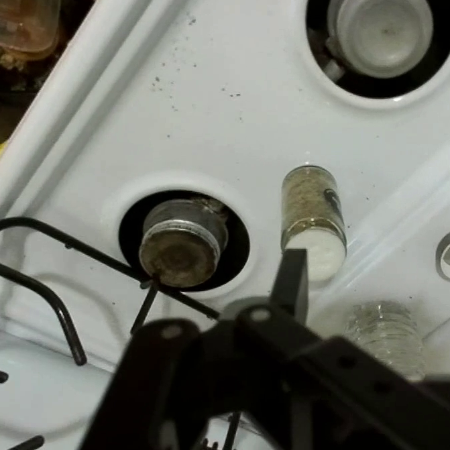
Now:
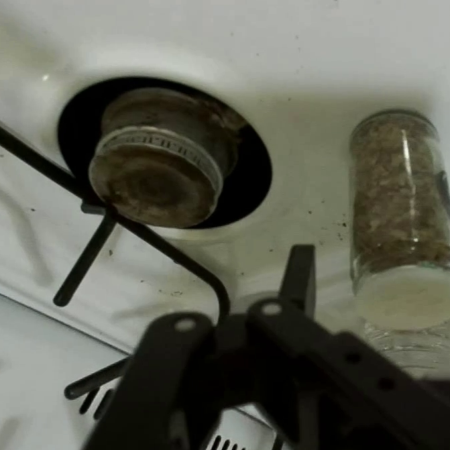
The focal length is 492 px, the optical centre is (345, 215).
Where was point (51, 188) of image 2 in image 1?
[121, 281]
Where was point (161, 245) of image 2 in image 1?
[195, 305]
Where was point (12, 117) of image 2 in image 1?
[94, 240]
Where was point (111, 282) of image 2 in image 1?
hidden
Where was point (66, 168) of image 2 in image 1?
[126, 263]
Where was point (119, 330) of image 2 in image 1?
hidden
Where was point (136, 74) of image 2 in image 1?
[154, 192]
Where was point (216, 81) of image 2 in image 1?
[199, 182]
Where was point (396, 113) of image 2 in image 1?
[299, 168]
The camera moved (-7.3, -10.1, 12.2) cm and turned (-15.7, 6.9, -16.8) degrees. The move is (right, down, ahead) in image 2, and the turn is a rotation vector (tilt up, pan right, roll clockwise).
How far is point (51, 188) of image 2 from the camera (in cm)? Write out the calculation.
In image 1: (121, 281)
Lens distortion: small
Corrected for the turn = (121, 281) rotated by (15.7, -6.9, 16.8) degrees = (50, 64)
Disparity in y = 64 - 188 = -124 px
Pixels from centre = 64 - 215 = -151 px
Depth = (focal length * move down - pixels from centre * move ahead) / disparity = (492 * (-10.1) - (-151) * 12.2) / (-124) = (-4969.2 - (-1842.2)) / (-124) = -3127 / (-124) = 25.2 cm
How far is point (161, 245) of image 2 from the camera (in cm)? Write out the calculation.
In image 1: (195, 305)
Lens distortion: small
Corrected for the turn = (195, 305) rotated by (15.7, -6.9, 16.8) degrees = (127, 113)
Disparity in y = 113 - 245 = -132 px
Pixels from centre = 113 - 215 = -102 px
Depth = (focal length * move down - pixels from centre * move ahead) / disparity = (492 * (-10.1) - (-102) * 12.2) / (-132) = (-4969.2 - (-1244.4)) / (-132) = -3724.8 / (-132) = 28.2 cm
